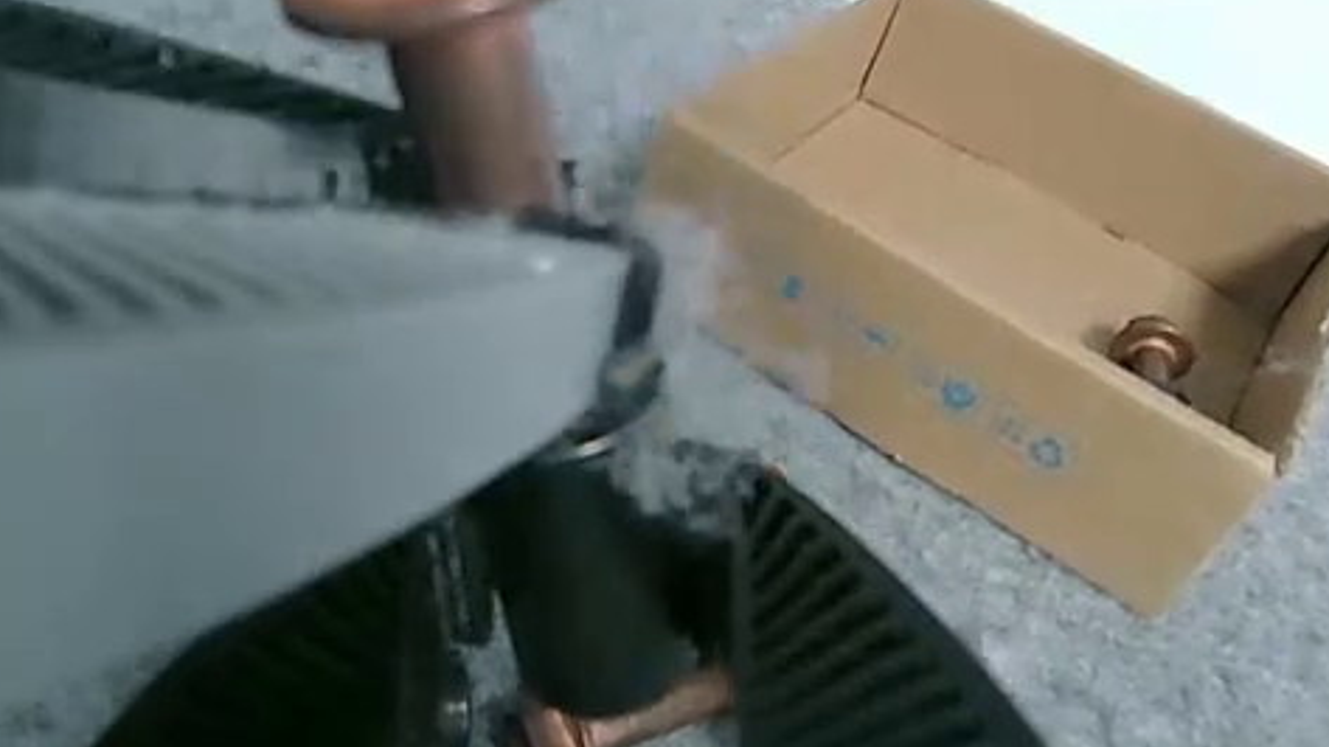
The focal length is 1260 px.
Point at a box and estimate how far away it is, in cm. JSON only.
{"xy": [945, 195], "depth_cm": 39.6}
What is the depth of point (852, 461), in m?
0.29
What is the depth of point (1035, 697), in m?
0.25
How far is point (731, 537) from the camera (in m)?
0.11
